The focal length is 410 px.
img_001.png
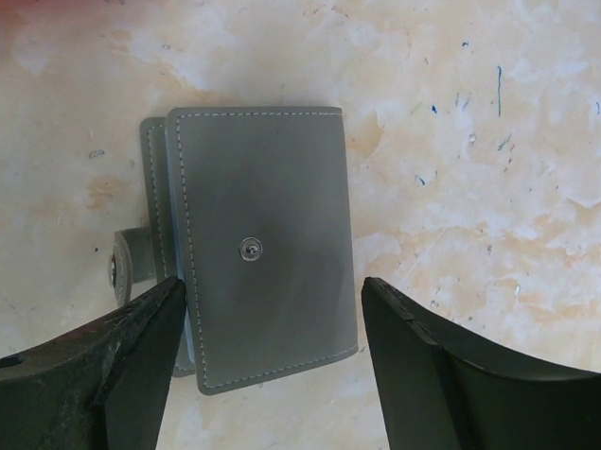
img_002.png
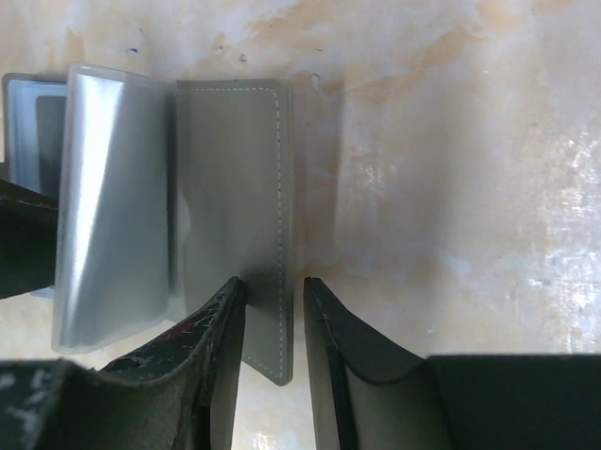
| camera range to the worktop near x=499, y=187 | 128 millimeters. |
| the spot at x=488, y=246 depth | 132 millimeters. |
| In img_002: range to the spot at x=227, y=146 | 137 millimeters. |
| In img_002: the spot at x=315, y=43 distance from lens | 141 millimeters. |
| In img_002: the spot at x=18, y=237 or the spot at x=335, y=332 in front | The spot at x=335, y=332. |
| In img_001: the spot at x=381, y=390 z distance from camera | 124 millimeters. |
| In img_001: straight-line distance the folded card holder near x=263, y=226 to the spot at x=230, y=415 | 89 millimeters. |
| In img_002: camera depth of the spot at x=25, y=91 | 166 millimeters. |
